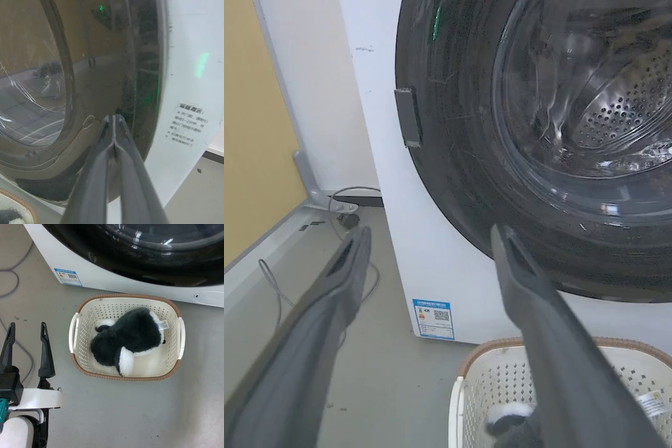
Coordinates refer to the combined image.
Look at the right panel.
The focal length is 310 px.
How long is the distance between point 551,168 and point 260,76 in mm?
921

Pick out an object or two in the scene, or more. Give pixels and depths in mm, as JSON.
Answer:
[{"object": "steel drum", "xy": [627, 106], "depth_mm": 356}, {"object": "door", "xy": [465, 181], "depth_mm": 364}]

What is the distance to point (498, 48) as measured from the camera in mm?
307

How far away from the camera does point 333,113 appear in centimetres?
100.2

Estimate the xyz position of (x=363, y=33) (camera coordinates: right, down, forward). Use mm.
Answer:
(-91, -205, 316)

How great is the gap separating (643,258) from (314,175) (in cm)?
108.0

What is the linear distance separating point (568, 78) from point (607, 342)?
36.3 centimetres

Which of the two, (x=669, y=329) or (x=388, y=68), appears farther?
(x=669, y=329)

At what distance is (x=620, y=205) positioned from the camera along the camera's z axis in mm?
399

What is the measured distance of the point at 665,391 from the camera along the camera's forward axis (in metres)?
0.409

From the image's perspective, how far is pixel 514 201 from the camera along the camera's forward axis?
1.242 ft

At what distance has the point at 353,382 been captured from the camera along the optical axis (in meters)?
0.607

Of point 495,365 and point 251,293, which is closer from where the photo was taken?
point 495,365

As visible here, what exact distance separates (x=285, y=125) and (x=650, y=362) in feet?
3.699

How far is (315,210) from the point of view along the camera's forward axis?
1.207m

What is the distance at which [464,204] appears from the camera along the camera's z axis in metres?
0.381

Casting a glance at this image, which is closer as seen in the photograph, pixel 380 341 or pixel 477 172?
pixel 477 172

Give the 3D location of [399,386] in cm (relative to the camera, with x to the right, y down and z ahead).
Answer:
(-9.3, 31.4, 59.3)
